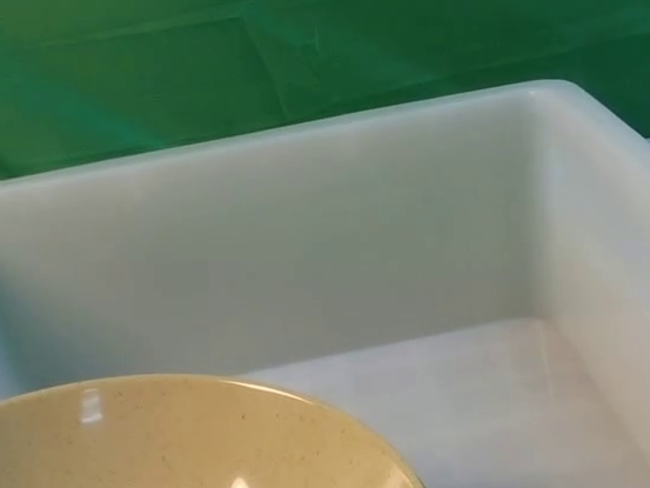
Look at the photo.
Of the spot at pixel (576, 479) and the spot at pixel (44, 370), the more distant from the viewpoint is the spot at pixel (44, 370).
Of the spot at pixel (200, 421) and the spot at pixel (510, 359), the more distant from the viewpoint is the spot at pixel (510, 359).
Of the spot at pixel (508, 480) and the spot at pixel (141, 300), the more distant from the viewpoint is the spot at pixel (141, 300).
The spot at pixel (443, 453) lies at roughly 565 millimetres from the camera.
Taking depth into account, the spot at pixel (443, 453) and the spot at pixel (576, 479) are 72 millimetres apart.
